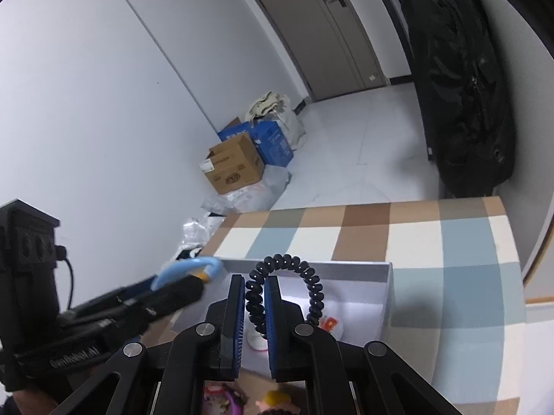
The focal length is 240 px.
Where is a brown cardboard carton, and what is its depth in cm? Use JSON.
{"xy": [232, 166], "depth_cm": 117.0}
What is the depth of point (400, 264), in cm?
20.5
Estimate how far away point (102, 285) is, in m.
0.876
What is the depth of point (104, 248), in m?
0.897
